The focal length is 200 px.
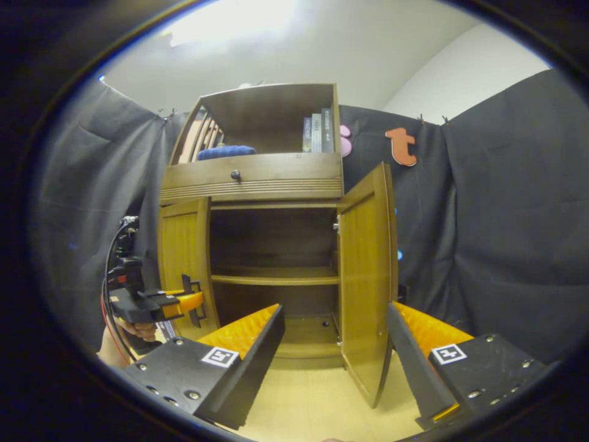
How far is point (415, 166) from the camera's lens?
38.08 inches

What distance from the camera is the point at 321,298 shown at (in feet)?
2.884

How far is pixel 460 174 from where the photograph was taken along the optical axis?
2.741 ft

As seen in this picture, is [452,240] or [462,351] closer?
[462,351]

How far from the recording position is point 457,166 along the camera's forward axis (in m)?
0.862

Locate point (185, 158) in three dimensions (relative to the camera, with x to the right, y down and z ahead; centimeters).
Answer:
(-52.8, -32.8, 78.5)

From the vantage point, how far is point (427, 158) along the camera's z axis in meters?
0.961

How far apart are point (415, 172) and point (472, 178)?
36.5 centimetres

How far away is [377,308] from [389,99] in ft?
10.340

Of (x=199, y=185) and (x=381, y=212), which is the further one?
(x=199, y=185)

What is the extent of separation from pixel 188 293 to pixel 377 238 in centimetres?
37.2

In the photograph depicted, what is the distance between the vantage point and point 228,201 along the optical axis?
1.734 feet

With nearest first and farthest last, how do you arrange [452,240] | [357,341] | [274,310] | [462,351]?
[462,351] < [274,310] < [357,341] < [452,240]

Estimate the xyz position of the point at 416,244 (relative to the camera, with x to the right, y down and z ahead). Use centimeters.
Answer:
(62.9, 14.0, 87.1)

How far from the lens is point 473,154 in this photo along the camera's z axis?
729 mm

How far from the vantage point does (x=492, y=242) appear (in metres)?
0.579

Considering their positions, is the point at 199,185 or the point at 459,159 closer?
the point at 199,185

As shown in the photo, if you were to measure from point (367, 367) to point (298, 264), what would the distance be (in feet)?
2.148

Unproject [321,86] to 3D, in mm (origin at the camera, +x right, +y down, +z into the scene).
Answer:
(77, -646, 646)

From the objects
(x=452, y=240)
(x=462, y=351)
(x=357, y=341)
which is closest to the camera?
(x=462, y=351)

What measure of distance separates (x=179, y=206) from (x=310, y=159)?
0.383 meters

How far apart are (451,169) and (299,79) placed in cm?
205.1

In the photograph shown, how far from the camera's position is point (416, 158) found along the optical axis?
0.976 metres
